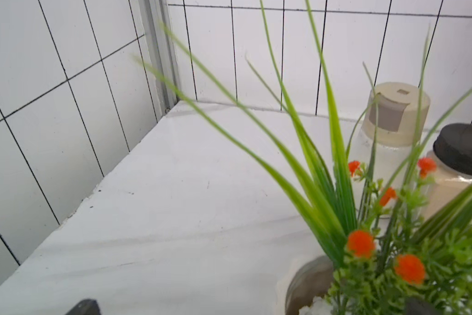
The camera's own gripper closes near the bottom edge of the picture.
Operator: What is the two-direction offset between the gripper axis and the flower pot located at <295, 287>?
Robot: The gripper should go 28mm right and 54mm down.
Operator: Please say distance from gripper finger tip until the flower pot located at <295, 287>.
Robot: I estimate 80mm.
